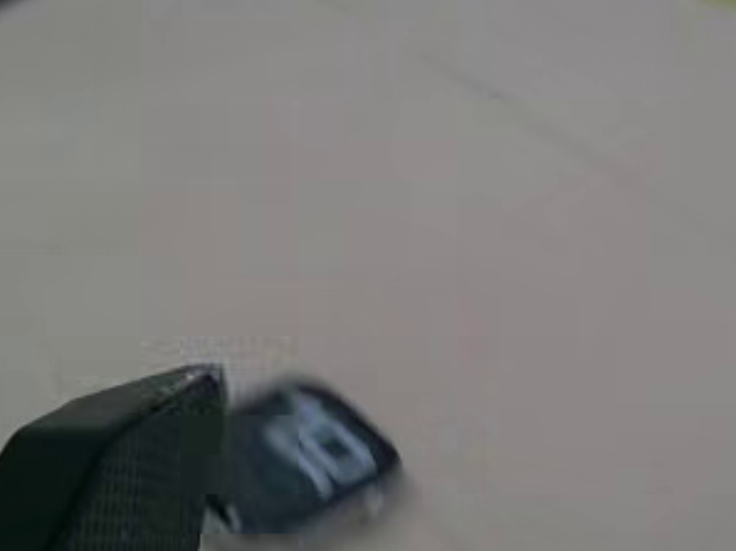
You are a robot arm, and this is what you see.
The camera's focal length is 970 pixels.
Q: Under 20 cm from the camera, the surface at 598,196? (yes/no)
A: No.
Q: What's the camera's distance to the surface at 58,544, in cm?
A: The surface at 58,544 sits about 6.7 cm away.
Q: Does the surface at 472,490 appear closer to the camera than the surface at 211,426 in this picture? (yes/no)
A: No.
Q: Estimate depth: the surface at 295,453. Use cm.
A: Close to 19.3 cm.
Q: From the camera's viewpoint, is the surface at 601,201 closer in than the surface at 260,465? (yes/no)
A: No.
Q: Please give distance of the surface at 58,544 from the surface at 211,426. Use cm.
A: 3.2 cm or so.
